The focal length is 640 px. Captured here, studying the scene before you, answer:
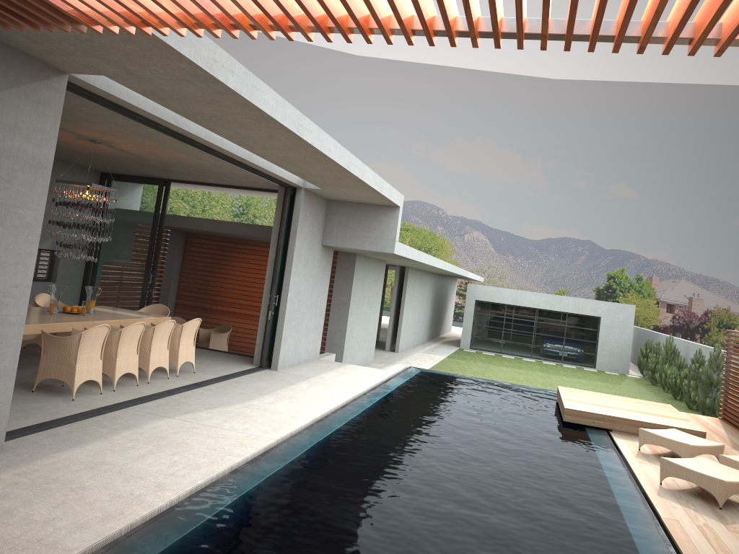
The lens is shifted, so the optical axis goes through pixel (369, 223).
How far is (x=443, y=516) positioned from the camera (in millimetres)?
5232

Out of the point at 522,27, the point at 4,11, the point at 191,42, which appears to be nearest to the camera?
the point at 522,27

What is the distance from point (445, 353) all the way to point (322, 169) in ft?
53.3

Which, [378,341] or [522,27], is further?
[378,341]

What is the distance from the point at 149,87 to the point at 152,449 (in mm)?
3330

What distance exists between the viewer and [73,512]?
14.3ft

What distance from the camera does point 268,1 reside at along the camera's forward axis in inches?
123

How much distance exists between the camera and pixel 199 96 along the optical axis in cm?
579

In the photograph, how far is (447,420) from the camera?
893cm

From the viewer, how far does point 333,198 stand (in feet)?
40.9

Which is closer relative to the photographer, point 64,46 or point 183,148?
point 64,46

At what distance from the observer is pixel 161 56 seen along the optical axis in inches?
187

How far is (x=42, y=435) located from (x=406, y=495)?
3.40 metres

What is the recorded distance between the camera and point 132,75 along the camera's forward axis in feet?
17.6

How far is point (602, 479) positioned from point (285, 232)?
21.6 feet

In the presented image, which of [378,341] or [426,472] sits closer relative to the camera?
[426,472]

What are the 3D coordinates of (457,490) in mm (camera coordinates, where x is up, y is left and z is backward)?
(-2486, -822, -5927)

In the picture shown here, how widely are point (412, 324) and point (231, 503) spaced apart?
63.6 ft

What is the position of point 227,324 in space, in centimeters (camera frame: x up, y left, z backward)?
(-237, 334, -1501)

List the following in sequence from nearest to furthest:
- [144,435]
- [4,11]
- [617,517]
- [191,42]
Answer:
[4,11] → [191,42] → [617,517] → [144,435]

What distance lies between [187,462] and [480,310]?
74.4 feet

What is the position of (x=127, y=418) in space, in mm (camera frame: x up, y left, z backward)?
(-2101, 2614, -6886)

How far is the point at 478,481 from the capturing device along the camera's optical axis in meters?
6.30
